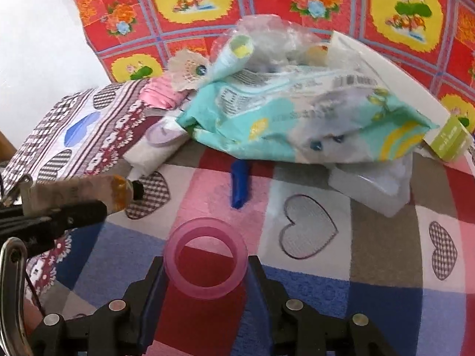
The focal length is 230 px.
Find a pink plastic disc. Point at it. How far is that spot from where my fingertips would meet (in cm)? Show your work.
Where the fingertips would meet: at (209, 266), depth ≈ 12.9 cm
Pink plastic disc: at (202, 226), depth ≈ 12.7 cm
Forward = object depth − fingertip depth = 12.7 − 12.9 = -0.2 cm
Right of the fingertips ≈ -0.4 cm
Down from the fingertips ≈ -2.4 cm
Total distance = √(forward² + right² + down²) = √((-0.2)² + (-0.4)² + (-2.4)²) = 2.4 cm
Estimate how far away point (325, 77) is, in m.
0.153
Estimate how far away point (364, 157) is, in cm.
12.1
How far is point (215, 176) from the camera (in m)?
0.211
